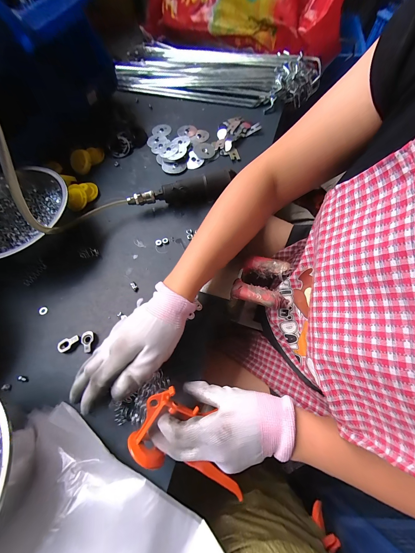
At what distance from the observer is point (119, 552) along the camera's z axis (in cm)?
21.4

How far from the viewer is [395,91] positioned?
17.6cm

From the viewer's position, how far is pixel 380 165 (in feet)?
0.594

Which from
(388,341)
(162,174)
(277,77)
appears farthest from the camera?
(277,77)

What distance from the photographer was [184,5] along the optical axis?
59.7 centimetres

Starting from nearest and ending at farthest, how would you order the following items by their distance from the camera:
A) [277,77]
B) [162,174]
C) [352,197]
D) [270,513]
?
[352,197]
[270,513]
[162,174]
[277,77]

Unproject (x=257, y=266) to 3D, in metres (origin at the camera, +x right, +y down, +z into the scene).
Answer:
(0.073, -0.014, 0.327)

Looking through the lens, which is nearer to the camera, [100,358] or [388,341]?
[388,341]

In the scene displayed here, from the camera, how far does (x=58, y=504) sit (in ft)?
0.722

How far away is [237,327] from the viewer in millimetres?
436

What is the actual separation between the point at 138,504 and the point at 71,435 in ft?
0.345

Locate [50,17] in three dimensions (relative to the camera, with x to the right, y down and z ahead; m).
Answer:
(-0.299, -0.492, 0.420)

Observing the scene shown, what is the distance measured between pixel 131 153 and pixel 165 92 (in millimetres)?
263

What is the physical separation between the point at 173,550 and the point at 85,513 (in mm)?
97

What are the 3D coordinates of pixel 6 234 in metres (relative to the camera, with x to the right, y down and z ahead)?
(-0.346, -0.073, 0.381)

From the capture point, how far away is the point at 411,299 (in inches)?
6.24

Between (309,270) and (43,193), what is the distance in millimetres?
485

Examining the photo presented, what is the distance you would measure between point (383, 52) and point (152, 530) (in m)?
0.486

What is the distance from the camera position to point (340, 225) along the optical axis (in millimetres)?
214

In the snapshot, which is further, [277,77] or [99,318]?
[277,77]

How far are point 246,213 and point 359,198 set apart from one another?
12.5 cm

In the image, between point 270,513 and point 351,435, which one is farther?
point 270,513

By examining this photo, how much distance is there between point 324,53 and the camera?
55.6cm
